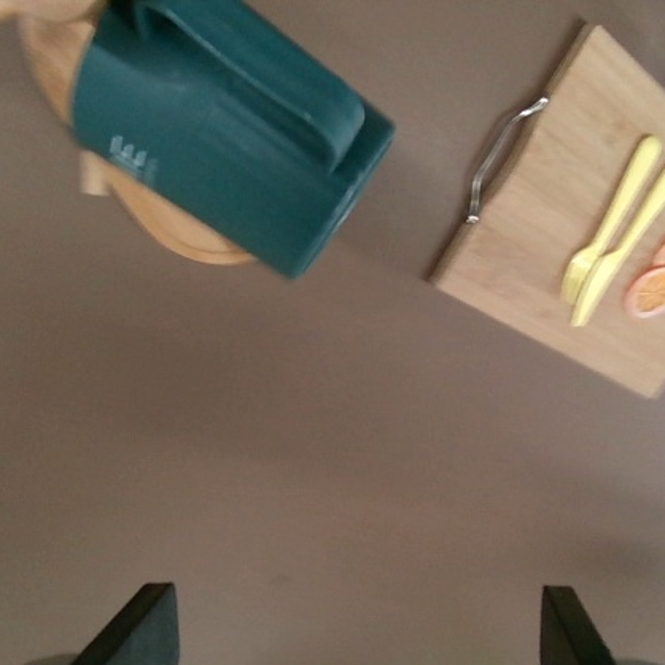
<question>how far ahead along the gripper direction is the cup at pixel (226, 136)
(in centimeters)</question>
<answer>5.5 centimeters</answer>
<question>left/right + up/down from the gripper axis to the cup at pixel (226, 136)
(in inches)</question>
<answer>1.9 inches to the left, then 5.6 inches up</answer>
